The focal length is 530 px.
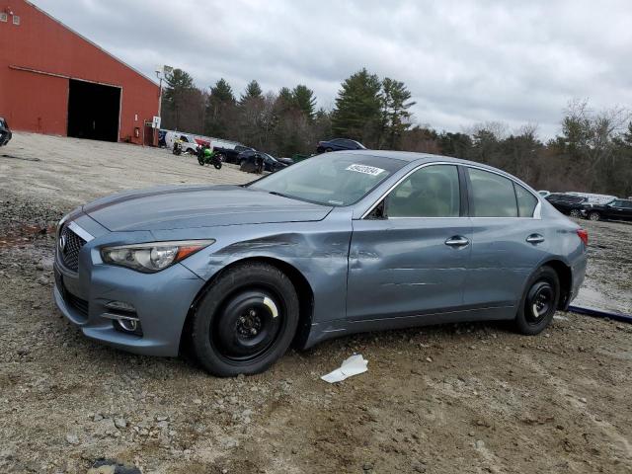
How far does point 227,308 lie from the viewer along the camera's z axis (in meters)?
3.23

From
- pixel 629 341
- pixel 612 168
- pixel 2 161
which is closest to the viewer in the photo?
pixel 629 341

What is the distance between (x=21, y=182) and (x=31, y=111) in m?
28.7

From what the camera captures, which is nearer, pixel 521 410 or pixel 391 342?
pixel 521 410

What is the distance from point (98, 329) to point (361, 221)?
1.83 metres

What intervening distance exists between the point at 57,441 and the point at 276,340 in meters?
1.39

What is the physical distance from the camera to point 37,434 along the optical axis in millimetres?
2584

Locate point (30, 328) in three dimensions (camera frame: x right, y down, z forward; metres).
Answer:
(-1.99, 0.63, 3.70)

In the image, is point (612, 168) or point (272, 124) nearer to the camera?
point (612, 168)

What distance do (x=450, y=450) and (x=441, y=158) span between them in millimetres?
2473

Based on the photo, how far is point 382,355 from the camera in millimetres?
4160

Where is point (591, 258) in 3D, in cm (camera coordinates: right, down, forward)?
(610, 47, 1182)

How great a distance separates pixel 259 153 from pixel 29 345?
30737 mm

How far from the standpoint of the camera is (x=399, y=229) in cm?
389

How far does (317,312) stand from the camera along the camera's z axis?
354cm

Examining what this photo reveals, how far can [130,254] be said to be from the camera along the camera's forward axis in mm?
3078

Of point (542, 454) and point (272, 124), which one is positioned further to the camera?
point (272, 124)

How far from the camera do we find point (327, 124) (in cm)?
7350

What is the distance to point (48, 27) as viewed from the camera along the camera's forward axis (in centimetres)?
3453

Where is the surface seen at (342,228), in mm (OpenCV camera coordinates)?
(177, -57, 3607)

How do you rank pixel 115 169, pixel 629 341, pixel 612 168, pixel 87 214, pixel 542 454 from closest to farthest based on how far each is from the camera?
1. pixel 542 454
2. pixel 87 214
3. pixel 629 341
4. pixel 115 169
5. pixel 612 168

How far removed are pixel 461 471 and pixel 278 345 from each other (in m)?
1.34

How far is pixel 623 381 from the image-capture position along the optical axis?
4316 mm
